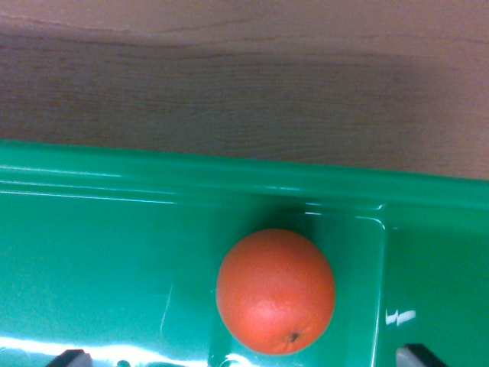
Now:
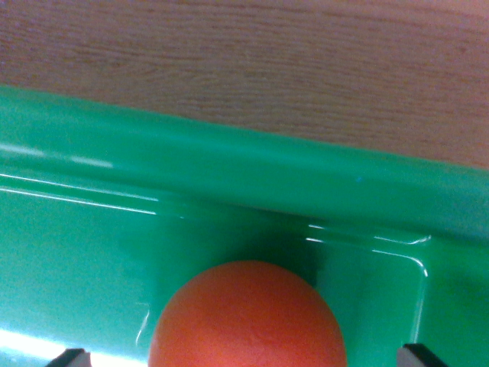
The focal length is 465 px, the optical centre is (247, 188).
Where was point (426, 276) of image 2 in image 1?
[384, 228]
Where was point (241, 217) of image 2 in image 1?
[261, 202]
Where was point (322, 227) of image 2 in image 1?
[313, 204]
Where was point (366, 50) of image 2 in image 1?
[333, 85]
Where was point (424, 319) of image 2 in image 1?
[384, 257]
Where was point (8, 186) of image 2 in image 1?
[110, 195]
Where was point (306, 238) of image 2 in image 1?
[304, 212]
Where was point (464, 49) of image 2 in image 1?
[398, 79]
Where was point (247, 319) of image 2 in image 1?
[274, 261]
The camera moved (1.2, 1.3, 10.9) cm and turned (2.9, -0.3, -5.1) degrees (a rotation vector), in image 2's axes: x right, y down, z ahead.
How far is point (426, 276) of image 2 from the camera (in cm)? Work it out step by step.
In image 1: (384, 228)
Lens distortion: small
Corrected for the turn = (384, 228) rotated by (-2.9, 0.3, 5.1) degrees = (382, 264)
Shift in x = 382 - 426 = -44 px
Pixels from centre = 382 - 247 = 135 px
Depth = (focal length × move right - pixels from centre × move ahead) / shift = (465 × 1.2 - 135 × 10.9) / (-44) = (558 - 1471.5) / (-44) = -913.5 / (-44) = 20.8 cm
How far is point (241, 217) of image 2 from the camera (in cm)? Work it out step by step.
In image 1: (261, 202)
Lens distortion: small
Corrected for the turn = (261, 202) rotated by (-2.9, 0.3, 5.1) degrees = (261, 227)
Shift in x = 261 - 241 = 20 px
Pixels from centre = 261 - 247 = 14 px
Depth = (focal length × move right - pixels from centre × move ahead) / shift = (465 × 1.2 - 14 × 10.9) / 20 = (558 - 152.6) / 20 = 405.4 / 20 = 20.3 cm
